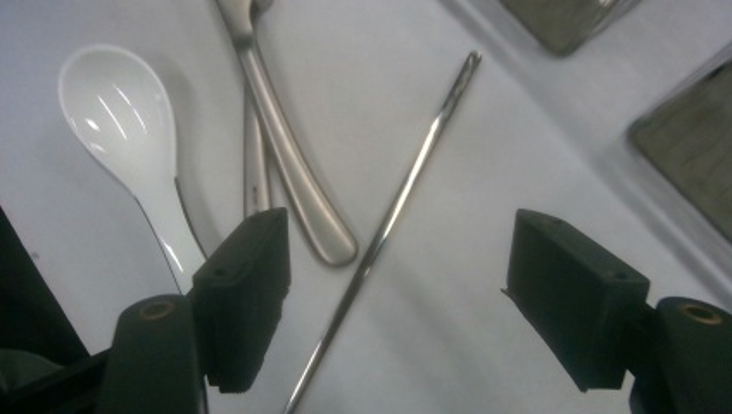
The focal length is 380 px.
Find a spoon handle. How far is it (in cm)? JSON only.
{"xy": [327, 232], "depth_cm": 16.4}
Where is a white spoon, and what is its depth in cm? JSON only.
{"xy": [114, 104], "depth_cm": 16.3}
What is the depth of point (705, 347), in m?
0.054
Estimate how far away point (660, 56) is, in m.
0.192
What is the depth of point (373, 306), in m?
0.161
